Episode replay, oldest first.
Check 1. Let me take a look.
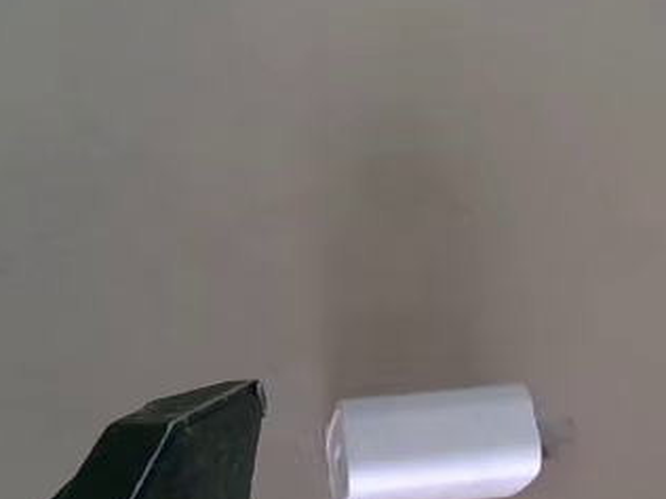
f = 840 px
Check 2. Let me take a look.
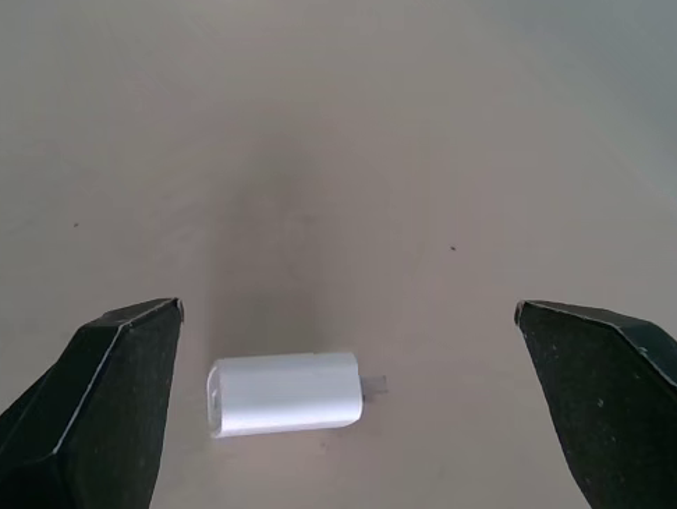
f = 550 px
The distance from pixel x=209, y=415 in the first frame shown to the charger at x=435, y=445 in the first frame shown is 0.115 metres.
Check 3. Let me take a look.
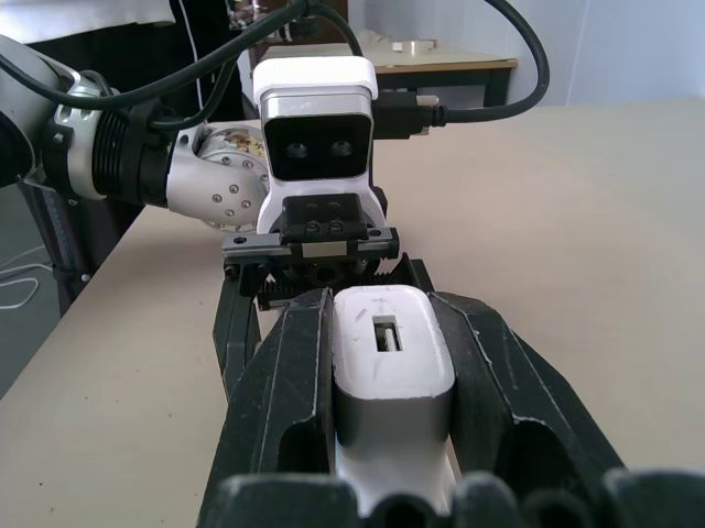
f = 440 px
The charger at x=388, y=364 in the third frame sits 0.079 metres from the camera.
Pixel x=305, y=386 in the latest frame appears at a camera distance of 0.062 metres.
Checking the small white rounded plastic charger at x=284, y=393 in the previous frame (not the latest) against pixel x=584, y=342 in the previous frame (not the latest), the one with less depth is pixel x=584, y=342 in the previous frame (not the latest).
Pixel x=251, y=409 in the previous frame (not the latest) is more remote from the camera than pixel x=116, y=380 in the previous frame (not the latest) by 0.106 metres.
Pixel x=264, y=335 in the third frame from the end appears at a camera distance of 0.232 metres.
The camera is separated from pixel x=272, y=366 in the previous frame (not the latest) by 0.182 metres.
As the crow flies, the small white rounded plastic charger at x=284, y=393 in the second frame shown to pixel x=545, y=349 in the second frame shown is 0.102 metres.
